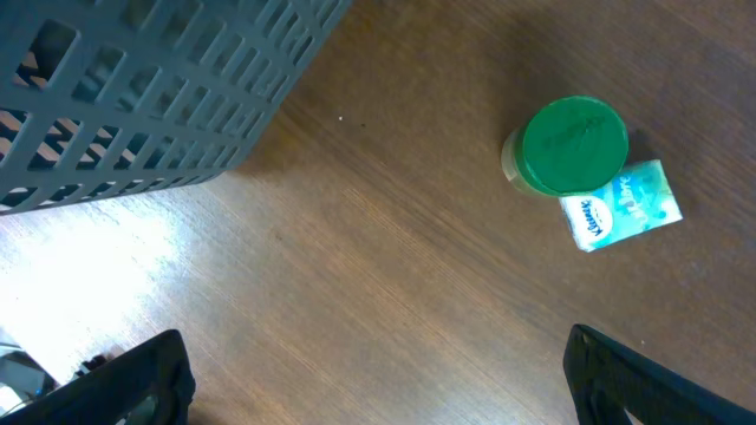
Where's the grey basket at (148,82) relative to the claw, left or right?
Left.

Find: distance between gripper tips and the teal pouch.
28.6 cm.

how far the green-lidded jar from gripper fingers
21.3 cm.

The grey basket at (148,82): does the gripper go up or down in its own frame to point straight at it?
Up.

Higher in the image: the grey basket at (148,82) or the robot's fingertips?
The grey basket at (148,82).

